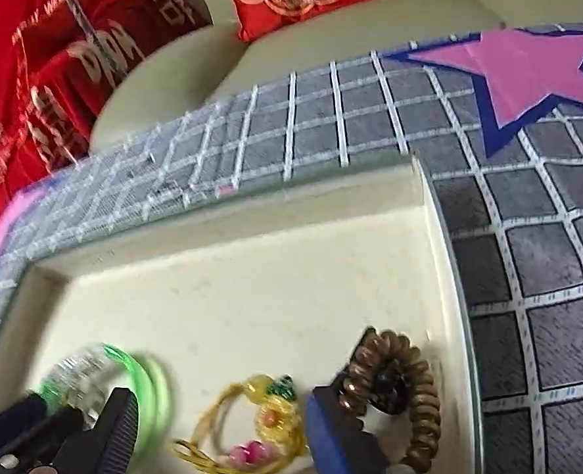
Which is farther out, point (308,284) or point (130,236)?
point (130,236)
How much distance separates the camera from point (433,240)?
18.6 centimetres
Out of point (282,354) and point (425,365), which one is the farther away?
point (282,354)
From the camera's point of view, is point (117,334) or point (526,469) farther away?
point (117,334)
